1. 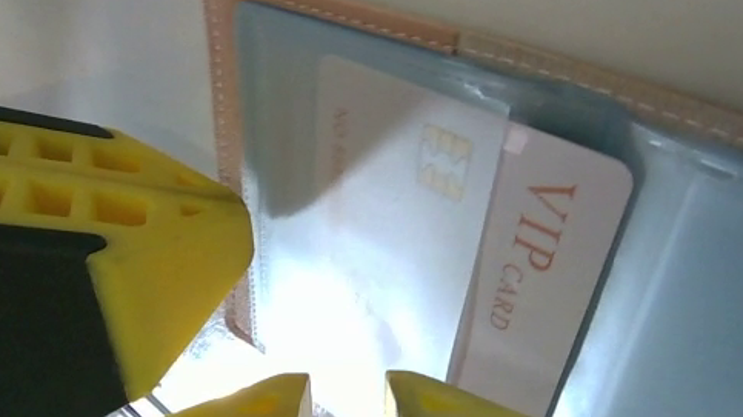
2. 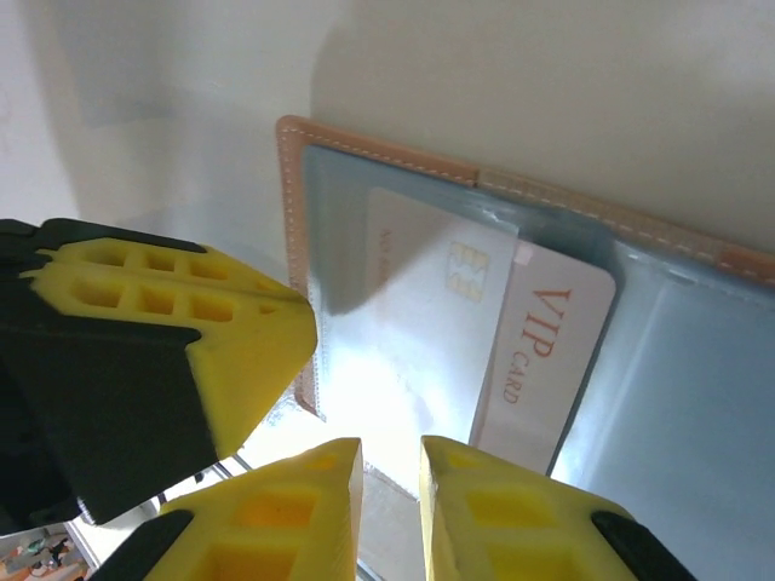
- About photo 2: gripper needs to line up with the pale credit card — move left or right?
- right
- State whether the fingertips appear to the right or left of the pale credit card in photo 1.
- left
